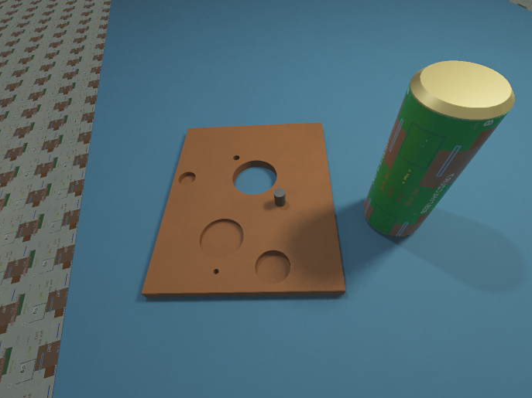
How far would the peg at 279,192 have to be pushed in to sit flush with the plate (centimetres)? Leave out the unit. 1.6
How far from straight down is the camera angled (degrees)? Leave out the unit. 36
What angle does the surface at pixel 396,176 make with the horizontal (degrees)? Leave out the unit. 90
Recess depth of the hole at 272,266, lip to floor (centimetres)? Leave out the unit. 0.7
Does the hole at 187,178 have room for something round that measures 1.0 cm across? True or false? True.
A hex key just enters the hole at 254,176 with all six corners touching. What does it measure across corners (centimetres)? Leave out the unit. 4.7
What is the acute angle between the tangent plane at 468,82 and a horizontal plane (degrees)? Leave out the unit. 0
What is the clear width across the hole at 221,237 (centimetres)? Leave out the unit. 4.0
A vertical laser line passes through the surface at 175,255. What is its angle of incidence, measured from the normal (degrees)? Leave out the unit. 0
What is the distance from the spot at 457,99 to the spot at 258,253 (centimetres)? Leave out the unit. 17.2
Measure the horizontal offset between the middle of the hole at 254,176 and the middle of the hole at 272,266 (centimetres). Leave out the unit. 10.1
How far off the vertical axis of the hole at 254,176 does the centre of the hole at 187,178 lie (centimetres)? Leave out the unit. 7.2
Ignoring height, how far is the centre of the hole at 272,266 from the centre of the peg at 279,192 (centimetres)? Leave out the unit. 6.6
